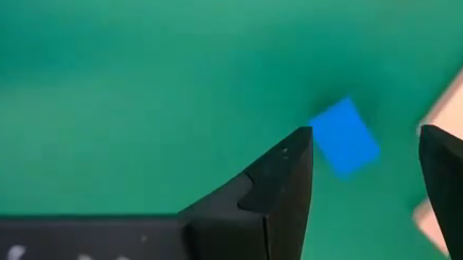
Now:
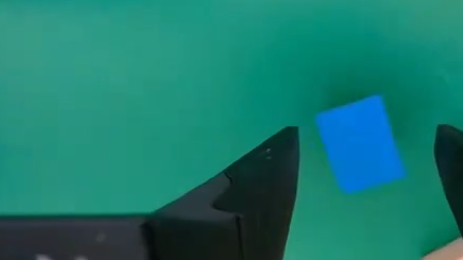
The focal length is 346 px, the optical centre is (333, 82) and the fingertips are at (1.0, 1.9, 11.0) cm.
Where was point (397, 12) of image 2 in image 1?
[348, 31]
